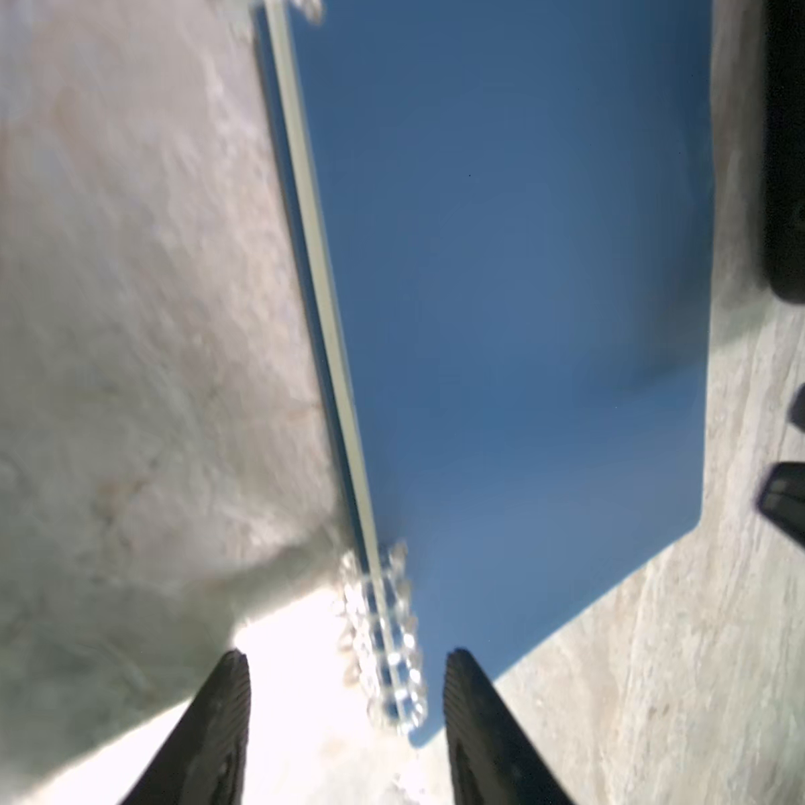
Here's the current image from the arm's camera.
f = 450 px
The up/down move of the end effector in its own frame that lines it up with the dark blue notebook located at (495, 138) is 3.7in up.
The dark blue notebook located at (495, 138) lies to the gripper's right.
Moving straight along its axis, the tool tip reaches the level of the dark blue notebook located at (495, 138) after 2.7in.
